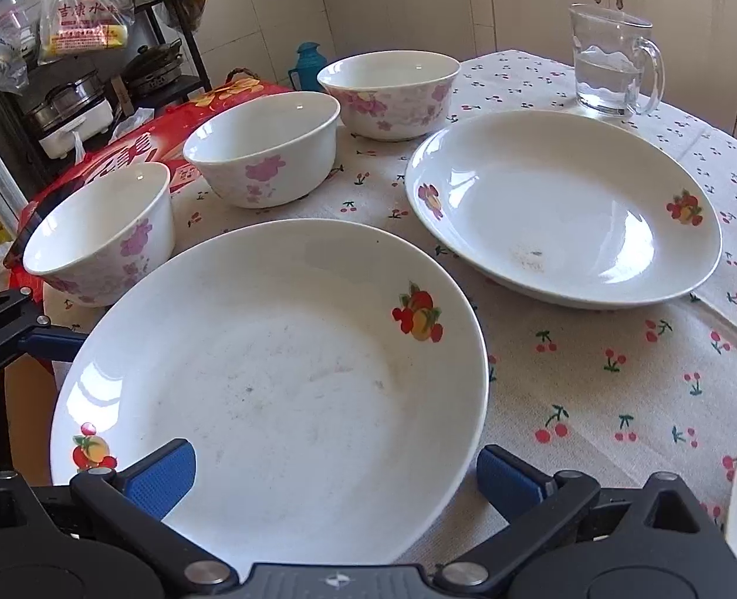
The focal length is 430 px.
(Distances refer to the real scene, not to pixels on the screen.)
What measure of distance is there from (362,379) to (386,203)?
0.133 m

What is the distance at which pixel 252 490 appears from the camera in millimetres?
153

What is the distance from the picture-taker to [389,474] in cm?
14.9

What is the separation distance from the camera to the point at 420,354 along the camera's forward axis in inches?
6.88

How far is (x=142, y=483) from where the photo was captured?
3.53 inches

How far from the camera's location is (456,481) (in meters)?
0.116

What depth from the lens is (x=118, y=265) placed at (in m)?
0.215

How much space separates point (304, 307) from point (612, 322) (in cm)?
14.9

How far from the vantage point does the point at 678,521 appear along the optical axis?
63 millimetres

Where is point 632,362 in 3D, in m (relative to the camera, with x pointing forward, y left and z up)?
(0.171, -0.120, -0.025)

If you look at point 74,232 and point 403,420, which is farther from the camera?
point 74,232

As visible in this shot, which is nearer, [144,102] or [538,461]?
[538,461]

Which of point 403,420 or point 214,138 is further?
point 214,138

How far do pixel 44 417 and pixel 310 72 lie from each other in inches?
58.48

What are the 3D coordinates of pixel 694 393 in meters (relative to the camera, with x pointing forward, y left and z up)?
(0.155, -0.149, -0.037)

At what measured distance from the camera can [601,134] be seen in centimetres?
25.4

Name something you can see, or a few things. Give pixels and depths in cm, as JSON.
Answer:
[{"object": "counter", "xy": [617, 353], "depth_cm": 17.6}, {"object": "large white ceramic plate", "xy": [270, 377], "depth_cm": 18.7}]

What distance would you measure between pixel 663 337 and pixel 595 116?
257 mm
